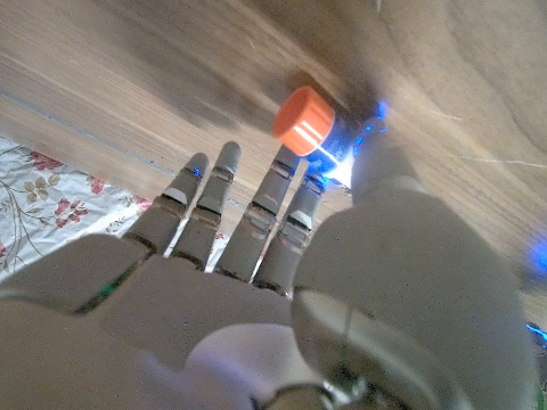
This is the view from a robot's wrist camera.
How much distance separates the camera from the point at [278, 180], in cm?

Around 13.4cm.

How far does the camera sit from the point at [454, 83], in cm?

Roughly 11.1cm.

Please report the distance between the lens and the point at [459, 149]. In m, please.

I'd estimate 0.143m.

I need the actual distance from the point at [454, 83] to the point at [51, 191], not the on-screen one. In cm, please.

~60.2cm

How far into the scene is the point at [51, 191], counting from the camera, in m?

0.448m from the camera.

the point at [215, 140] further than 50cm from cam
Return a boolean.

false

